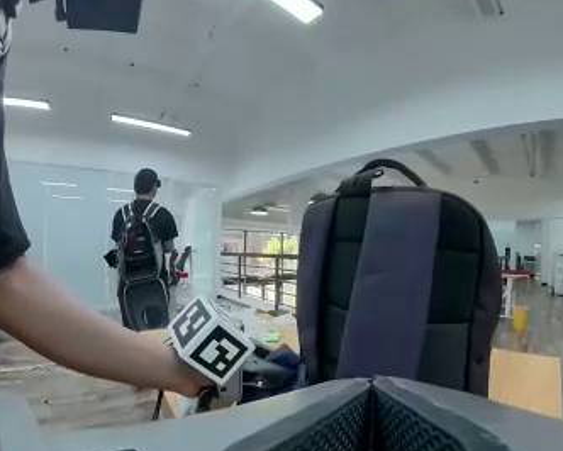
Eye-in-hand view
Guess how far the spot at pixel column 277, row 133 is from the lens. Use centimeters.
Around 424.7 centimeters.
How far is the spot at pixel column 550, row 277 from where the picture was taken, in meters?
Around 3.383 meters.
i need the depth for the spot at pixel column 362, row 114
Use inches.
Around 112.3 inches.
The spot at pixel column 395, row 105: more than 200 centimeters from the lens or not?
Yes.
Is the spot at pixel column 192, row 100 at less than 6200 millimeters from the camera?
Yes.
